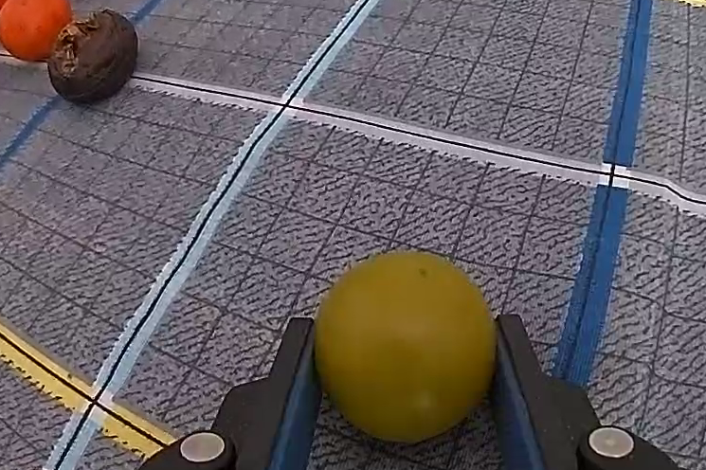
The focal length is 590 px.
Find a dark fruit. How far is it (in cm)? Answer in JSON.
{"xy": [93, 57], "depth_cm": 19.4}
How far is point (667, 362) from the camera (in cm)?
12.2
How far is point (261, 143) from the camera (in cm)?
17.9
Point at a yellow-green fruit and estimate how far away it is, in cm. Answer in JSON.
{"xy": [404, 344], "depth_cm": 9.5}
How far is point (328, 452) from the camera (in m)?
0.117
